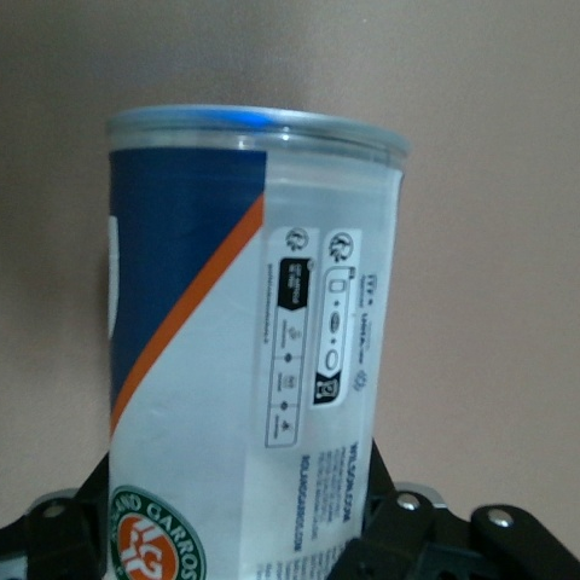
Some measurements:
To line the hand up with the can at (253,216), how far left or right, and how far up or down? [centimeters] Round it.
=> 1cm to the right / 8cm up
